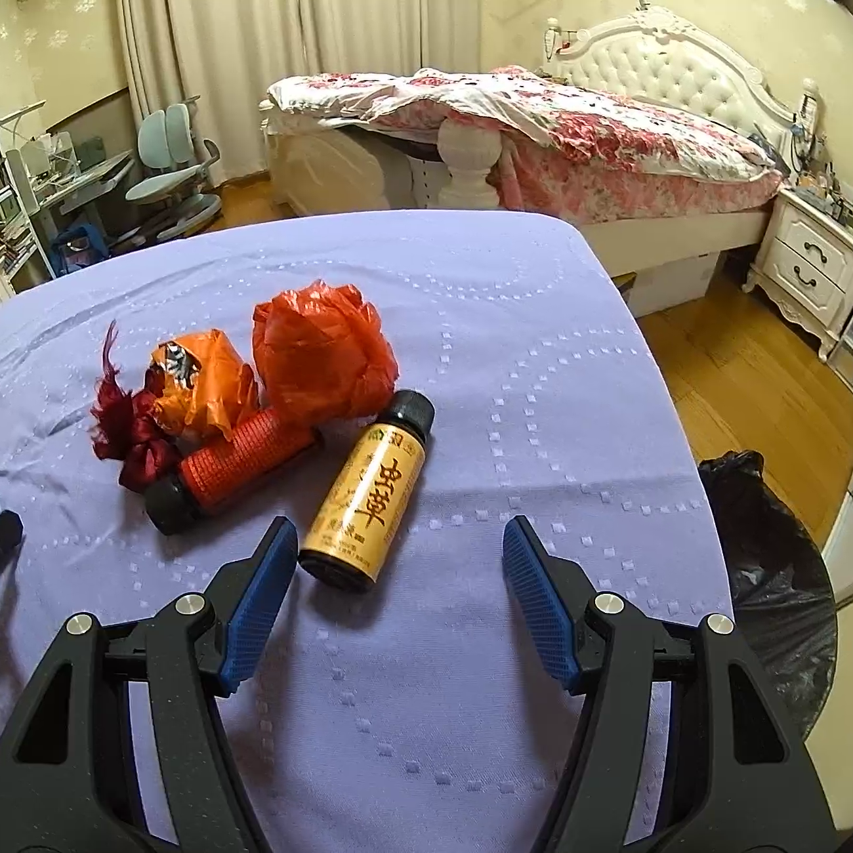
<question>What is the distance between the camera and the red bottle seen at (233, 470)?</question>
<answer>130 mm, roughly.</answer>
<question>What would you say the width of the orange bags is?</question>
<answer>My estimate is 41 mm.</answer>
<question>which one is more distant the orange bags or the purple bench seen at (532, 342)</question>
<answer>The farther one is the purple bench.</answer>
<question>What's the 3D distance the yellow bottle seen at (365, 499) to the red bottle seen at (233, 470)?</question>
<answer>About 51 mm apart.</answer>
